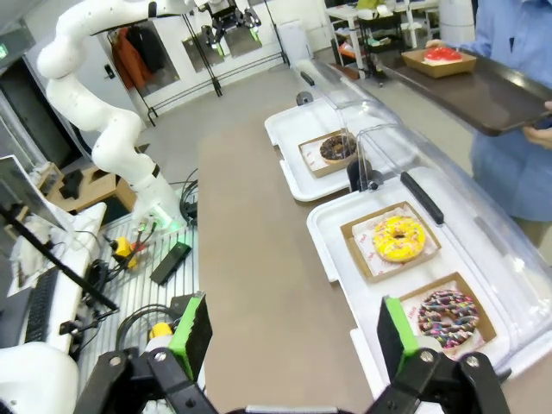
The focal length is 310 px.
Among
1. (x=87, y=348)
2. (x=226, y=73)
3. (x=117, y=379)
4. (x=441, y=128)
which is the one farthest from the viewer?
(x=226, y=73)

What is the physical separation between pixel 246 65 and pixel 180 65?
90.4 centimetres

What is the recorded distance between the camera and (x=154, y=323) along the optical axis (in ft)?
2.516

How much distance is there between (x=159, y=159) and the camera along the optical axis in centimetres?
311.0

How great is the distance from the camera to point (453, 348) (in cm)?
35.8

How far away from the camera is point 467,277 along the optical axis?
1.469ft

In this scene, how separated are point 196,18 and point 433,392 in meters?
4.326

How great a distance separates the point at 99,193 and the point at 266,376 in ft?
7.942

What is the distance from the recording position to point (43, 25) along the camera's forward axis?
8.720ft

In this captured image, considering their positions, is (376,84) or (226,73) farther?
(226,73)

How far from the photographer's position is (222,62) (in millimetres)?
3882

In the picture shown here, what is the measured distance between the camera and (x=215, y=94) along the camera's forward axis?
396.9 centimetres

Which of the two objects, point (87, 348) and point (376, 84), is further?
point (376, 84)

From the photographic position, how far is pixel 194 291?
0.805m

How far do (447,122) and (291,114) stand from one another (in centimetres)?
180.1

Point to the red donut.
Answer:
(442, 54)

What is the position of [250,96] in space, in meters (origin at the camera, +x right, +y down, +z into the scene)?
(-0.308, -1.393, 3.510)

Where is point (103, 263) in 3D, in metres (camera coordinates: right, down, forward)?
(-0.577, 0.164, 0.930)
